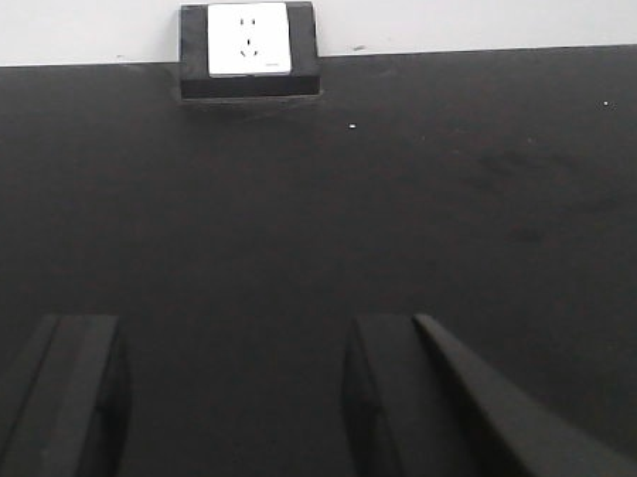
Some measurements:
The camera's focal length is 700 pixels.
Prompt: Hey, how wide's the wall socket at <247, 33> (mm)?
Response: 85 millimetres wide.

